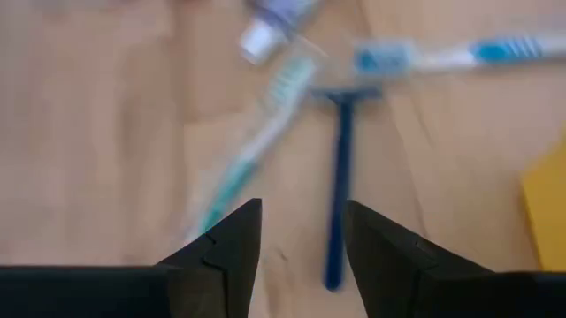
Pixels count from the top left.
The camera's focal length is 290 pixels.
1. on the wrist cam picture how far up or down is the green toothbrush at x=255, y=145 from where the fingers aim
0.1 centimetres up
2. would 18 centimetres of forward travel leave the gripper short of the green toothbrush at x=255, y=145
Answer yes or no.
No
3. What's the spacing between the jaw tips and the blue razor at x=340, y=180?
Roughly 6.1 centimetres
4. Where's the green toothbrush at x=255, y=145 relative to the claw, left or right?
Left
